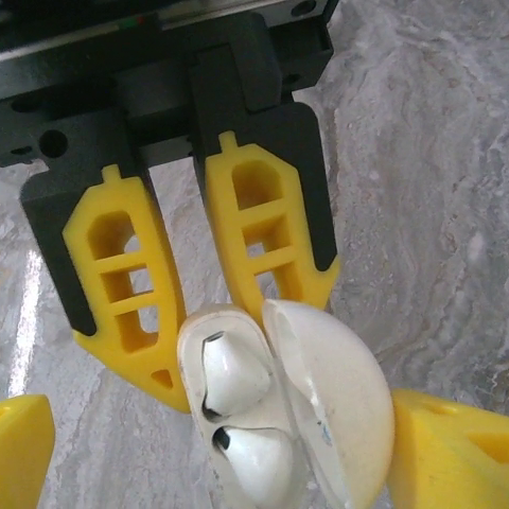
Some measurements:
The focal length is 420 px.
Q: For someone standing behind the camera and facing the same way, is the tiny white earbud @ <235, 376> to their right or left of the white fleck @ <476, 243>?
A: Left
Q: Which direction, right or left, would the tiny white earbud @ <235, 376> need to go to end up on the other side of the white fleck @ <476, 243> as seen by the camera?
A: Right
